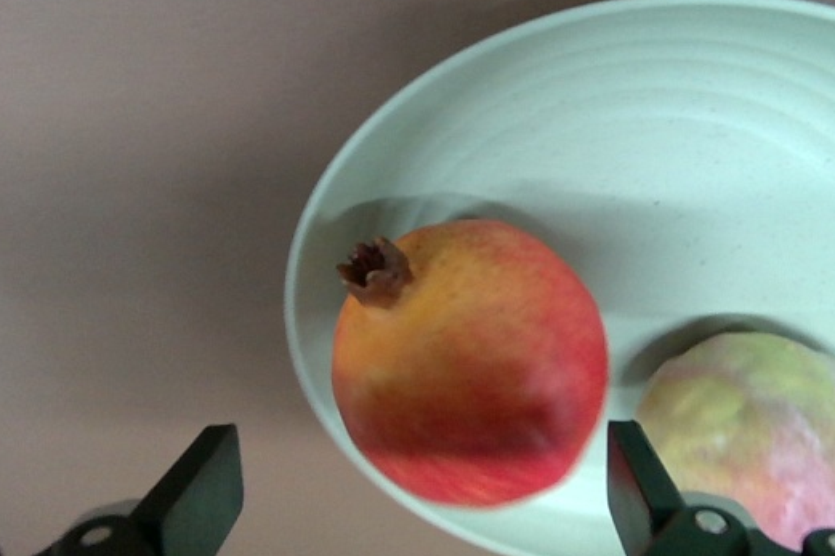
the fruit - width	70 mm.
closest to lens, the fruit or the plate	The fruit.
